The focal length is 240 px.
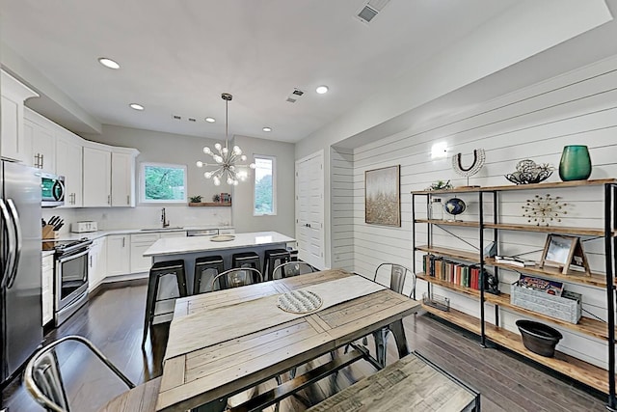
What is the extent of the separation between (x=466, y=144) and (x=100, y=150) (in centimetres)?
593

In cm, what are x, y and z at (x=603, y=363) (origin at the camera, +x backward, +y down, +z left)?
(-190, 127, -239)

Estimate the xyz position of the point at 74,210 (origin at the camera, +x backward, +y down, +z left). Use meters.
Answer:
(-4.37, 0.09, 4.34)

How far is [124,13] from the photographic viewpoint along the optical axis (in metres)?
2.00

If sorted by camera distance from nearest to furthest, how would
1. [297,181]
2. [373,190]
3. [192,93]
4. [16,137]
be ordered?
[16,137]
[192,93]
[373,190]
[297,181]

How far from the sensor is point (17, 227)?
6.04 feet

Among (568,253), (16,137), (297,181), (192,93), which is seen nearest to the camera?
(568,253)

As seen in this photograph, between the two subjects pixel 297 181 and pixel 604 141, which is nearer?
pixel 604 141

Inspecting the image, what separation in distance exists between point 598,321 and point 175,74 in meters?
4.83

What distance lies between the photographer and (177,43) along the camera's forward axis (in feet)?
7.70

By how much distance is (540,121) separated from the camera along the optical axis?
7.34 ft

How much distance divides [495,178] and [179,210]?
571 centimetres

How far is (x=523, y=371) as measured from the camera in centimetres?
207

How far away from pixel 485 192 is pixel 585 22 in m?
1.51

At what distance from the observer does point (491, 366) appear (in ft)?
7.05

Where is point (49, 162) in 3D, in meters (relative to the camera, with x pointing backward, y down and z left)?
(-3.29, -0.61, 3.62)

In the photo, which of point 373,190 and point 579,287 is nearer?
point 579,287

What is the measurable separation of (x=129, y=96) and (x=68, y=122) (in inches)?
58.2

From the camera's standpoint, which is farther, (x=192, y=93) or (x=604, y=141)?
(x=192, y=93)

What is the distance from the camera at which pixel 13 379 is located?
1.96 meters

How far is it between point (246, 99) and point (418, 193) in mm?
2817

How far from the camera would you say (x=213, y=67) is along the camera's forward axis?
273 cm

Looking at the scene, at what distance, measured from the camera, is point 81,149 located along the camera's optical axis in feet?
13.4
